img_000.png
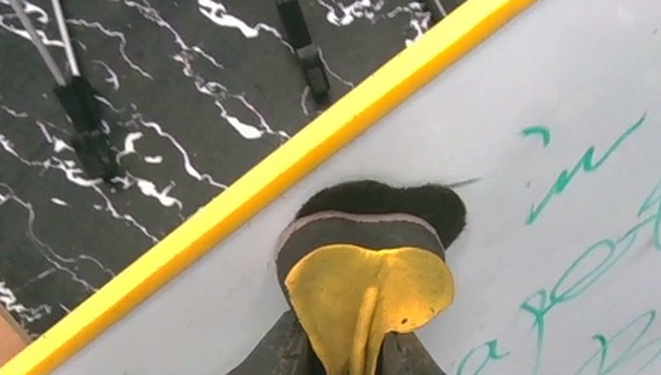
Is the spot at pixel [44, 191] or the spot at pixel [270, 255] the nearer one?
spot at pixel [270, 255]
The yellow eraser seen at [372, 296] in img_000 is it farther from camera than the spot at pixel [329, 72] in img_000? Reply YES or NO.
NO
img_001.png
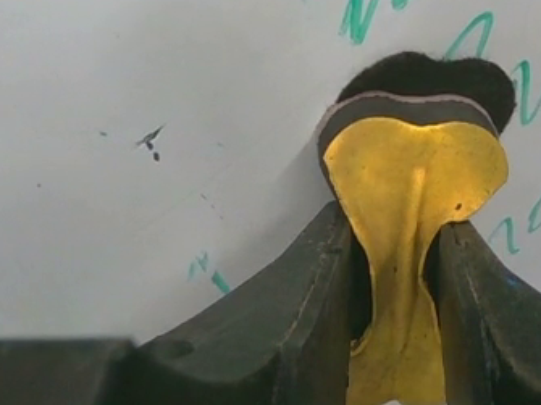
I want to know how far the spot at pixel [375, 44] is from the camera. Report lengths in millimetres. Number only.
133
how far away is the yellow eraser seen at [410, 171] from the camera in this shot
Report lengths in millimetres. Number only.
129
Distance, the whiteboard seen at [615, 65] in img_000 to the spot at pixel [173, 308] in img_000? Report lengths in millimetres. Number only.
110
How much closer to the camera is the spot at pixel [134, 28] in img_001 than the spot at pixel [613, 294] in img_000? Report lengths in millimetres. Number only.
83
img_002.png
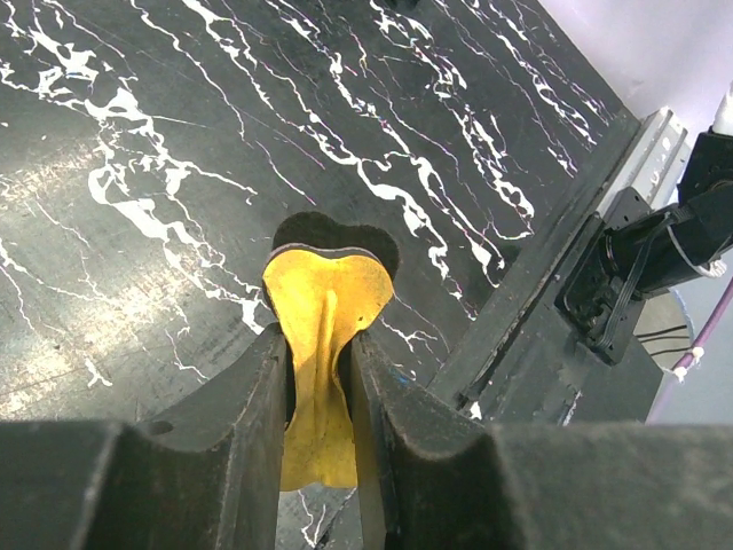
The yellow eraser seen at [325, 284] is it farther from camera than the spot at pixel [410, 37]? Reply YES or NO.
NO
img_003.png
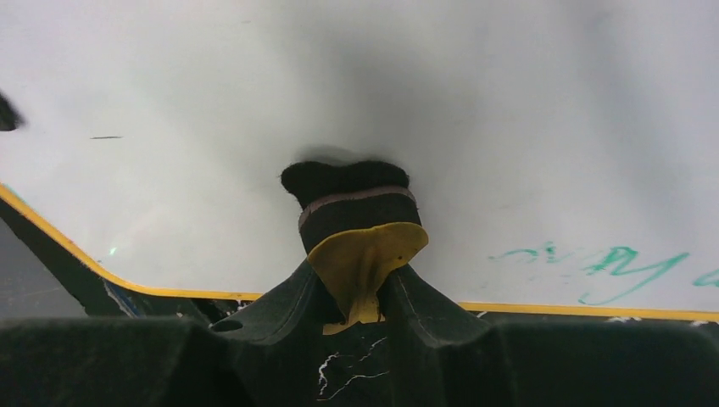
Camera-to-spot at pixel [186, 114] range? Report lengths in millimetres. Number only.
112
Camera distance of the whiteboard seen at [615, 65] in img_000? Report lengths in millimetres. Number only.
138
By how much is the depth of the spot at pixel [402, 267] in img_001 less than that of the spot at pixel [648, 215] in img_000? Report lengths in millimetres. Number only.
42
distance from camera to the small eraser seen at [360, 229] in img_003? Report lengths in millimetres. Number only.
107
